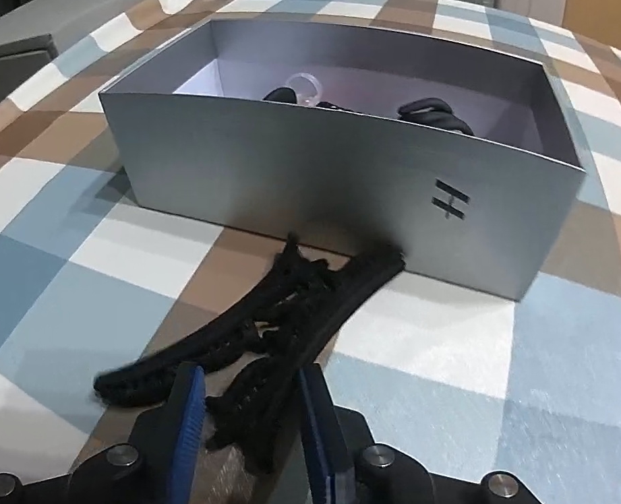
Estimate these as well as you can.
Operator: Say which is nearer to the lens: the checked tablecloth near x=578, y=360 or the surface at x=84, y=118.
Robot: the checked tablecloth near x=578, y=360
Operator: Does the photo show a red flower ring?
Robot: no
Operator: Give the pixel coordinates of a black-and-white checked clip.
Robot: black-and-white checked clip not visible
